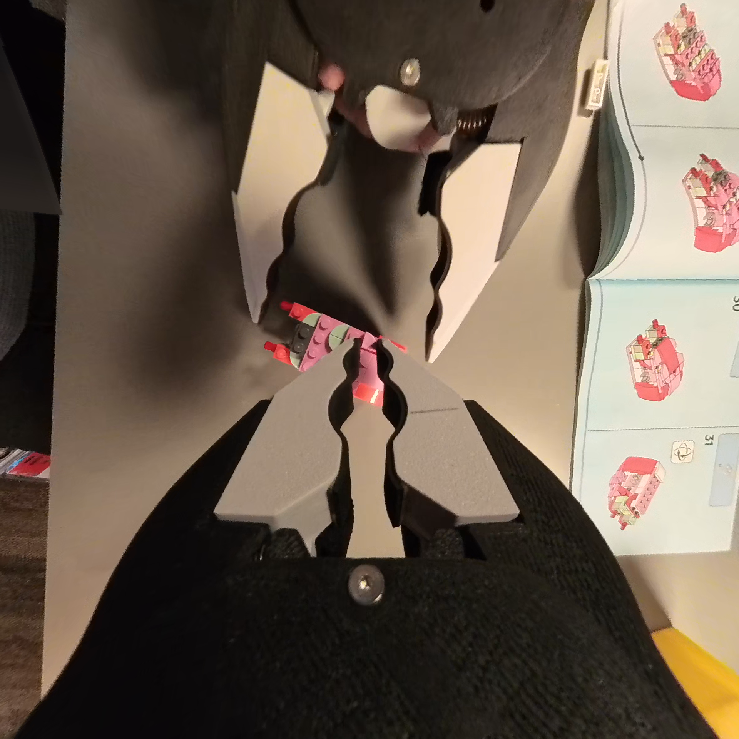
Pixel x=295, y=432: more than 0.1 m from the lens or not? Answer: no
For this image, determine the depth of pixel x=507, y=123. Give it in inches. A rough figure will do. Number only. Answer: 4
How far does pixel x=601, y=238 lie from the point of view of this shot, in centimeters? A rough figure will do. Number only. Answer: 19
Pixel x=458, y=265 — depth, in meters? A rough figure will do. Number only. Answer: 0.13
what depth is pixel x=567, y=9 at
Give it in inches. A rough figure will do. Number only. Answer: 3
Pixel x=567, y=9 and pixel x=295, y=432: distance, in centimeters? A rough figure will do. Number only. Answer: 14
